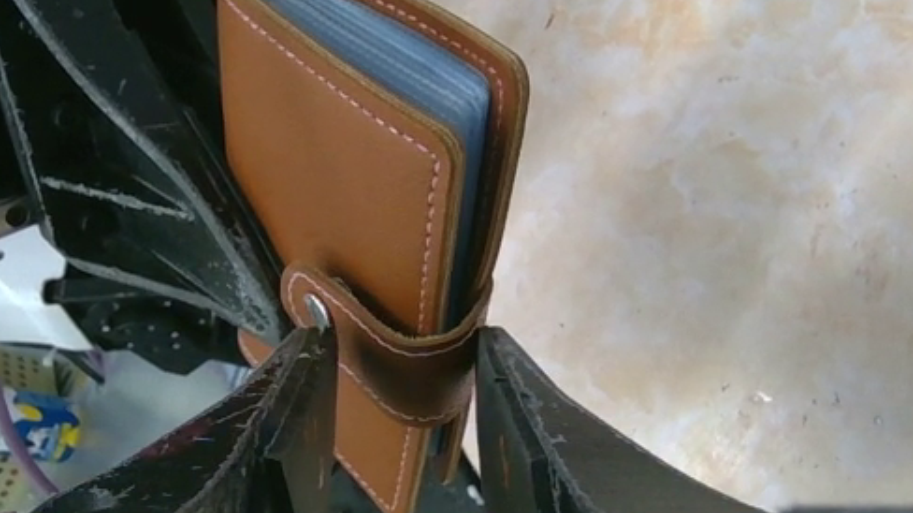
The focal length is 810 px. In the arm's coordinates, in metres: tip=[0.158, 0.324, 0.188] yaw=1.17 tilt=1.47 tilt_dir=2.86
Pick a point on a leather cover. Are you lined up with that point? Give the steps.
Leather cover: at (347, 165)
Where the gripper would land, going straight down: (399, 343)
Offset right in the image ~ 0.014 m (measured parallel to the ground, though from here the point appears left of the landing spot)
Offset up in the image ~ 0.021 m
Image right, in the arm's axes = (cos(yaw), sin(yaw)) = (cos(1.17), sin(1.17)) = (0.390, 0.921)
Image up, in the arm's axes = (-sin(yaw), cos(yaw)) = (-0.921, 0.390)
Move = offset right * image right + offset up * image up = 0.014 * (0.390, 0.921) + 0.021 * (-0.921, 0.390) = (-0.014, 0.021) m
Target = tip + move = (0.158, 0.324) + (-0.014, 0.021) = (0.144, 0.345) m
Distance to move = sqrt((-0.014)**2 + 0.021**2) = 0.025 m
Lined up (within 0.02 m)? 0.025 >= 0.02, so no
